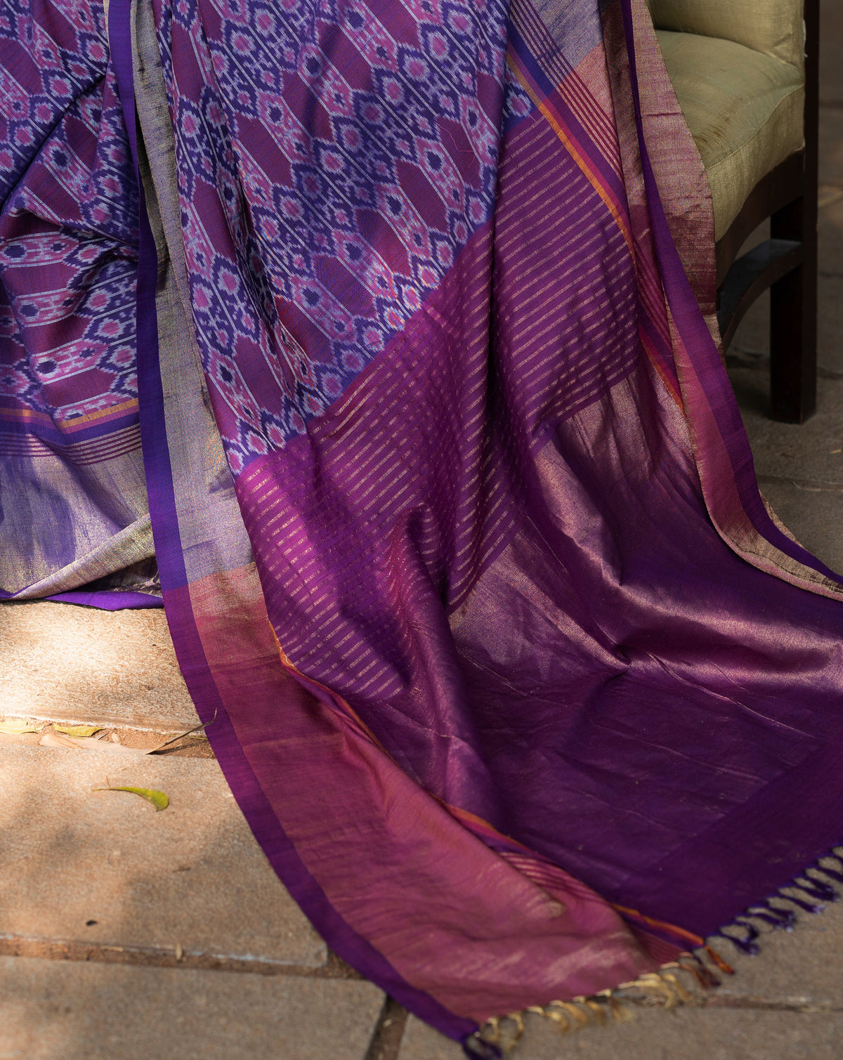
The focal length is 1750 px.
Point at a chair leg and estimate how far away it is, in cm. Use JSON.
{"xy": [793, 323], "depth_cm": 242.9}
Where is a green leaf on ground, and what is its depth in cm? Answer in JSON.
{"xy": [143, 793], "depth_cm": 170.6}
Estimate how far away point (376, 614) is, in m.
1.84
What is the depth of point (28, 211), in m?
1.92
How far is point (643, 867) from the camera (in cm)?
157.8
